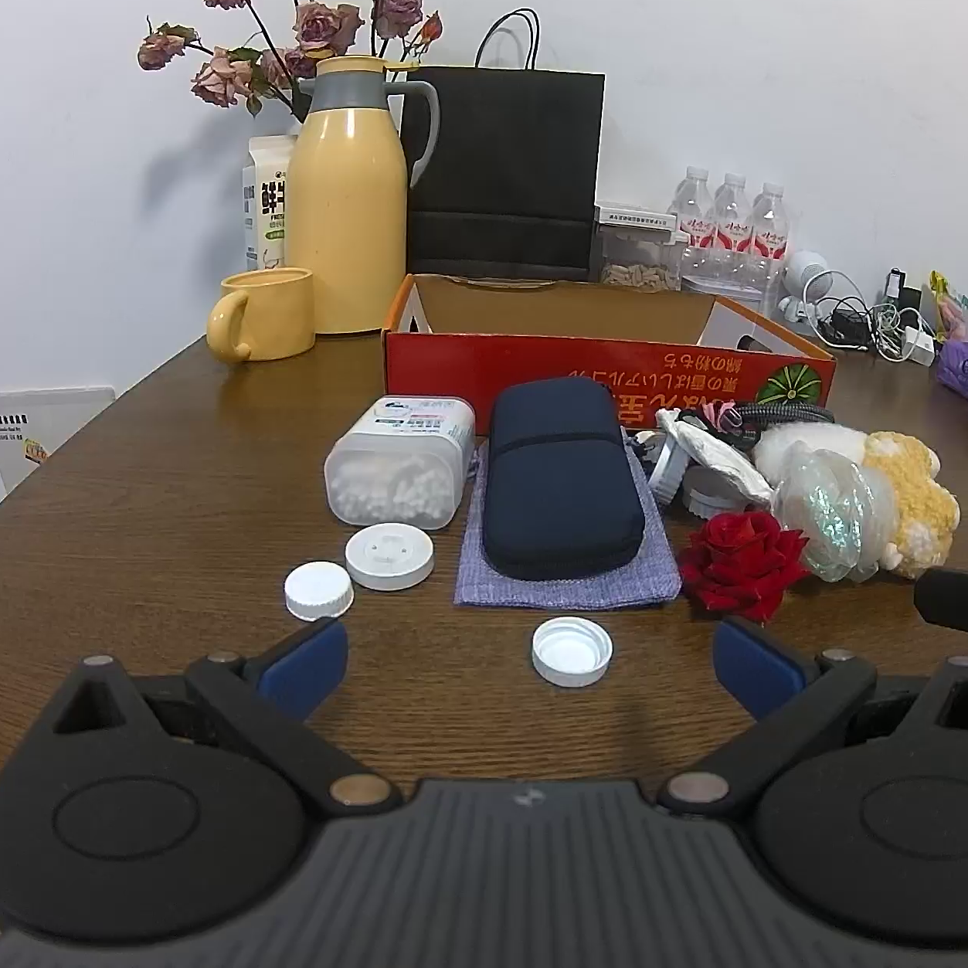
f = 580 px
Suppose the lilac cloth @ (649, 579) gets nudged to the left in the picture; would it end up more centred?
yes
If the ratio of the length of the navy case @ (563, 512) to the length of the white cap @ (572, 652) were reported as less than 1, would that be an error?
yes
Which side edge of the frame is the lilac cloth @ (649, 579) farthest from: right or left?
left
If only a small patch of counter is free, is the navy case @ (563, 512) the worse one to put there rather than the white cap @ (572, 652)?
yes
